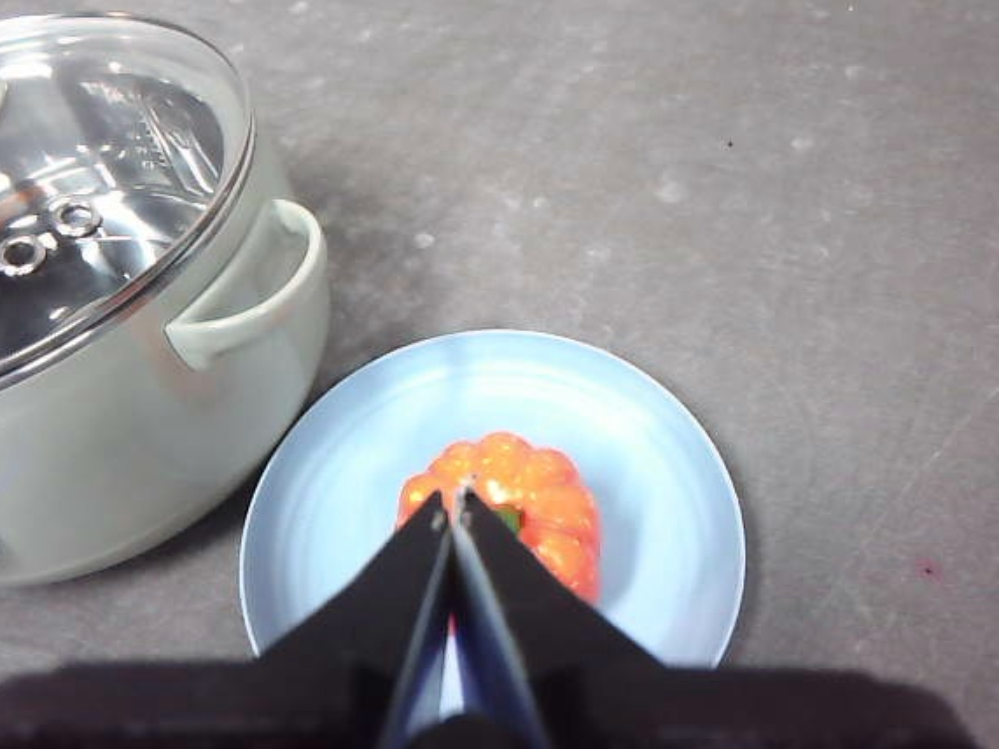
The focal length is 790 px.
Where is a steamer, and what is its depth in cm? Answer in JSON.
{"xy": [107, 433], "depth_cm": 27.7}
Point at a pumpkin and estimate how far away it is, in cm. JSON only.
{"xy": [532, 504], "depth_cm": 28.5}
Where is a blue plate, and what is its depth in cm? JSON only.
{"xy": [651, 464], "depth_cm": 34.7}
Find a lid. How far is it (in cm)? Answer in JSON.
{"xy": [46, 188], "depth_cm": 40.8}
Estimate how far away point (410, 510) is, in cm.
29.3
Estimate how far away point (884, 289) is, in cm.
39.7
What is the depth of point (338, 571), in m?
0.338
